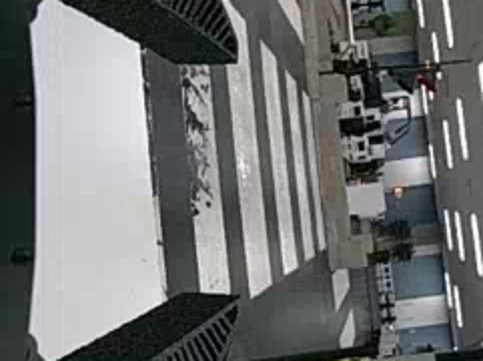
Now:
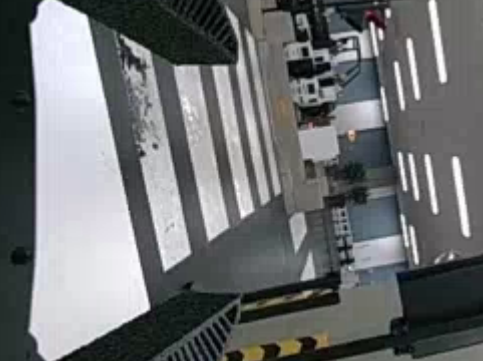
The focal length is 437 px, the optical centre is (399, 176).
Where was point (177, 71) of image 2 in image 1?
[235, 130]
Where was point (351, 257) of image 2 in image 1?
[393, 315]
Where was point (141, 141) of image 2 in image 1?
[196, 200]
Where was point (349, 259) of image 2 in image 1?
[391, 317]
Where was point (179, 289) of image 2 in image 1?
hidden
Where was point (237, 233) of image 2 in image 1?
[279, 290]
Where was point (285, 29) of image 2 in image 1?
[340, 89]
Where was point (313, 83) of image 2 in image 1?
[363, 140]
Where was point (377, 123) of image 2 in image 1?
[424, 179]
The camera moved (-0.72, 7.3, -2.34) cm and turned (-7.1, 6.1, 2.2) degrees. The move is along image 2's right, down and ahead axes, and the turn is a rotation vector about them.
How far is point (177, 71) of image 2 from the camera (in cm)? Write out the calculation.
Same point in image 1: (235, 130)
Lens distortion: small
Without the rotation = (235, 130) rotated by (7.1, -6.1, -2.2) degrees = (172, 78)
Shift in y = 78 - 71 = 7 px, too small to triangulate
Estimated depth ~ 298.4 cm
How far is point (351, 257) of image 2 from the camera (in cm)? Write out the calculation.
Same point in image 1: (393, 315)
Lens distortion: small
Without the rotation = (393, 315) rotated by (7.1, -6.1, -2.2) degrees = (351, 259)
Shift in y = 259 - 257 = 2 px, too small to triangulate
Estimated depth ~ 1555.9 cm
